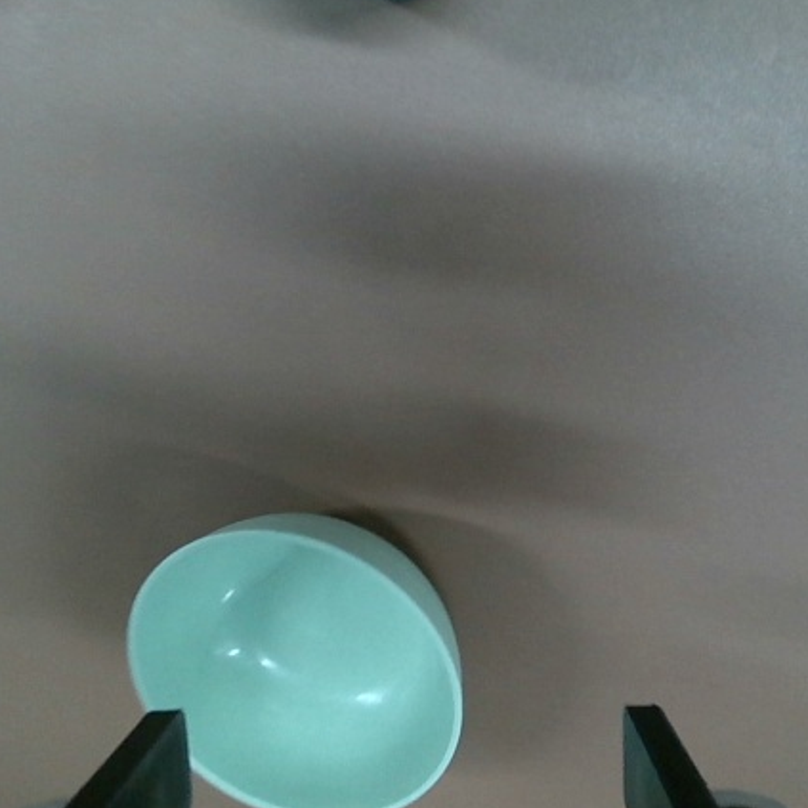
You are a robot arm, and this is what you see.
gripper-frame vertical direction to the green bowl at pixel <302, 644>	down
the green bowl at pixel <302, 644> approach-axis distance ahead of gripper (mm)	171
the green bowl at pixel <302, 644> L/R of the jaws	left
